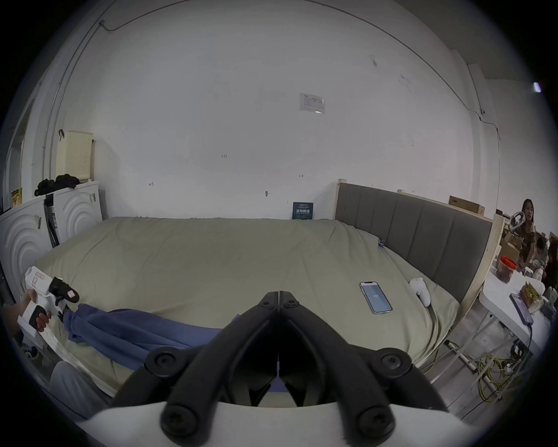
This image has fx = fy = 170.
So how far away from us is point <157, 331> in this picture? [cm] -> 25.0
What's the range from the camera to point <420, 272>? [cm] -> 49.8
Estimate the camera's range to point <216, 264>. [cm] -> 57.4
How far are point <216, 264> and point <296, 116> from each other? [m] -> 1.218
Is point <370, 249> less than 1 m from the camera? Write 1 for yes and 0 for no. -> 1
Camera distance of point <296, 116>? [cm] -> 114.4
